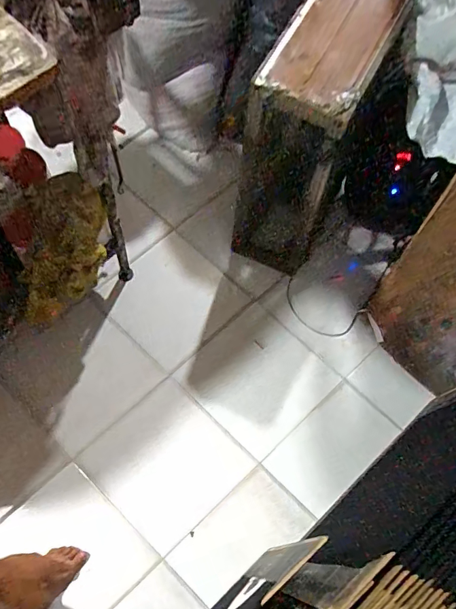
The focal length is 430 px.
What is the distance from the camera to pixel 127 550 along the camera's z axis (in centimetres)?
106.6

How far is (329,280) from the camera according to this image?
1648 millimetres

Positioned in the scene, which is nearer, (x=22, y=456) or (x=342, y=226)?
(x=22, y=456)

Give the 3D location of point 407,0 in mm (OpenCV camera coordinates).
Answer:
(422, -668, 1336)

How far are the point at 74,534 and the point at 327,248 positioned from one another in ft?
4.417

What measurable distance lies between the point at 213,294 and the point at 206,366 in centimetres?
26.4

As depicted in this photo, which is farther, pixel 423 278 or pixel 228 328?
pixel 228 328

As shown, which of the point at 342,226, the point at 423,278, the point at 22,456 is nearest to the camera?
the point at 22,456

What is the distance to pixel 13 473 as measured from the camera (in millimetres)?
1205

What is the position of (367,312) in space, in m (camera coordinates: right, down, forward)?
(0.451, 0.063, 1.483)

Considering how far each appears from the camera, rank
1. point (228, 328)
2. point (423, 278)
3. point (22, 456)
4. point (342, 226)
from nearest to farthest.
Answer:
1. point (22, 456)
2. point (423, 278)
3. point (228, 328)
4. point (342, 226)

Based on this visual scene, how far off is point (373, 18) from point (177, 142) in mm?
802

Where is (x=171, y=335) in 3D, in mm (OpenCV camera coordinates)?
(-191, 129, 1451)

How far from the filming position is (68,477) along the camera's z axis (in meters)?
1.146

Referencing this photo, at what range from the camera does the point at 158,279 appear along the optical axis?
5.156ft

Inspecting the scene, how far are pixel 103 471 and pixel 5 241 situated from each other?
0.720m

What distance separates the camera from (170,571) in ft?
3.417

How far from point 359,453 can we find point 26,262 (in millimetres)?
1129

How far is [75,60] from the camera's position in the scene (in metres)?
0.927

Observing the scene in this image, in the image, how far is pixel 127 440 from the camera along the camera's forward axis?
50.14 inches

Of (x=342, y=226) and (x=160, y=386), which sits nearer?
(x=160, y=386)

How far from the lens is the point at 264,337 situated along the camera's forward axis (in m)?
1.496

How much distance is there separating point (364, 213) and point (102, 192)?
93.0 cm
